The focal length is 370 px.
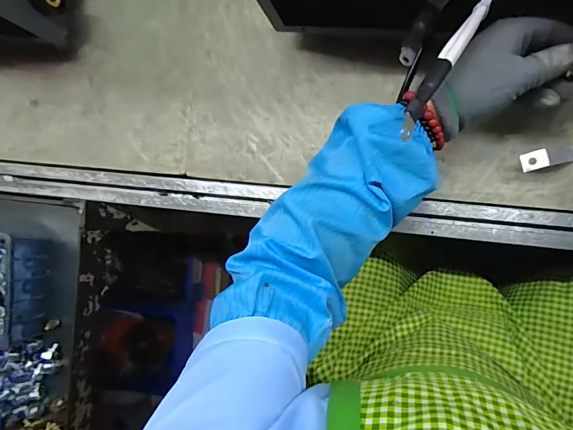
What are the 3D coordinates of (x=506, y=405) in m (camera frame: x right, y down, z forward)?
(0.160, 0.138, 0.235)

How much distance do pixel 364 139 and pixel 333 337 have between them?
338mm

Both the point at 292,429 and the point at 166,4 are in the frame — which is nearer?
the point at 292,429

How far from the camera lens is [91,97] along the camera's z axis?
548 mm

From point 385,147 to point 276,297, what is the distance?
0.494ft

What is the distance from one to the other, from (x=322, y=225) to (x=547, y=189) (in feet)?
0.860

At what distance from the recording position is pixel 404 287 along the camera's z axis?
0.563 m

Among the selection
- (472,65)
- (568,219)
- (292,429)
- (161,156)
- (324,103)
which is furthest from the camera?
(161,156)

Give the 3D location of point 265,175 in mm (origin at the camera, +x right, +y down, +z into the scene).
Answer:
(-20, -47, 469)

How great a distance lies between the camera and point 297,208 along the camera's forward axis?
1.044 ft

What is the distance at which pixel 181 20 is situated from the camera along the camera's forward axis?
51.2 centimetres

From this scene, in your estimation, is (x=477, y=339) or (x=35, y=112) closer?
(x=477, y=339)

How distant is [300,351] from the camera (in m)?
0.276

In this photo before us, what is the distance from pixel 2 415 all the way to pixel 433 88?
67.5 cm

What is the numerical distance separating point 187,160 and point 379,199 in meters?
0.285

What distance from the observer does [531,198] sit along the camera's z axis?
0.371m

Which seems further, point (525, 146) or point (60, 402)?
point (60, 402)

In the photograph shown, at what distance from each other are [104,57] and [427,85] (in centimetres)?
44.8

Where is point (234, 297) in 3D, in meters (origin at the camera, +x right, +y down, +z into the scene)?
(-0.038, 0.065, 0.293)

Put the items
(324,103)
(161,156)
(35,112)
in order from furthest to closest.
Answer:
1. (35,112)
2. (161,156)
3. (324,103)

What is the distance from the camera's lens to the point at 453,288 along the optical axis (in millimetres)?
557

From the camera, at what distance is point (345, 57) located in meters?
0.445

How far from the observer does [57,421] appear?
0.536 meters
